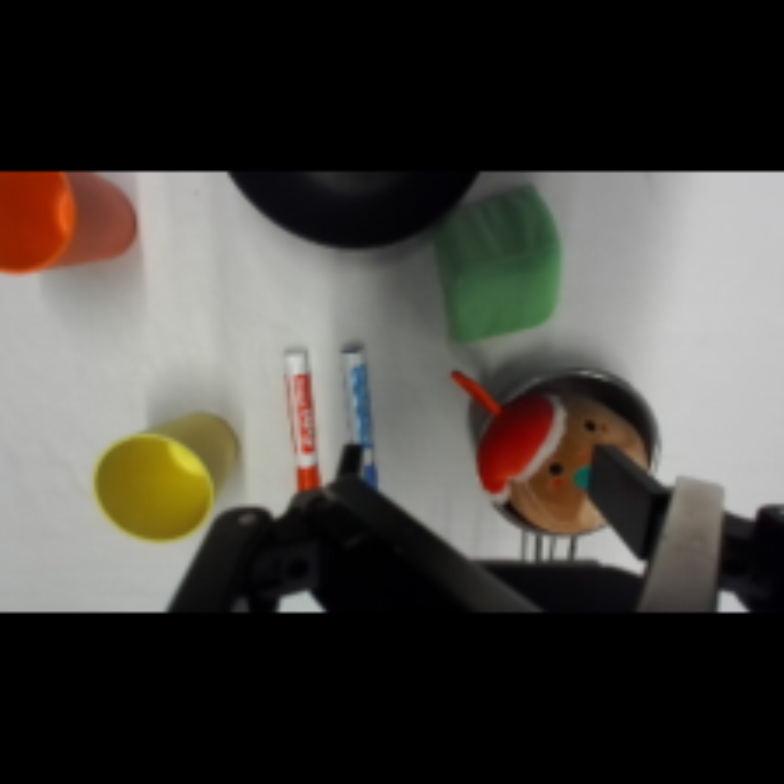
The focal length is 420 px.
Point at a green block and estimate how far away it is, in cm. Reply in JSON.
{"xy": [498, 260], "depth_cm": 27.9}
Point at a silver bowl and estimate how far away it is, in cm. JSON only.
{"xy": [603, 386], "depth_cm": 30.1}
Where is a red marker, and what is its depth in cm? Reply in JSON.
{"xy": [299, 369], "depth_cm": 32.8}
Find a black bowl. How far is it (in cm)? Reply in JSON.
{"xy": [355, 211], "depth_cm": 29.1}
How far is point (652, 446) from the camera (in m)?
0.309
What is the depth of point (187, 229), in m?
0.311
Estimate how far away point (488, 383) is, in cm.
34.6
